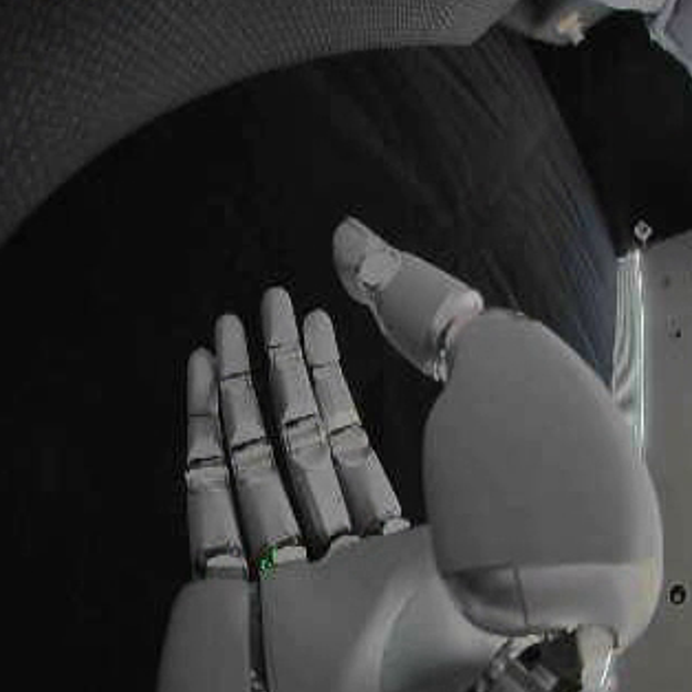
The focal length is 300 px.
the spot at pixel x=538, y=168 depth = 1.16m
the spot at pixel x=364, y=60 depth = 0.72m
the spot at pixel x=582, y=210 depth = 1.41m
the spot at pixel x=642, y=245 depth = 1.68m
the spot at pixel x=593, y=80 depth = 1.23m
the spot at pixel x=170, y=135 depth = 0.49m
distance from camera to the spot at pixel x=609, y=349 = 1.41m
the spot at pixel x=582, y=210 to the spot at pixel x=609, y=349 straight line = 0.76m
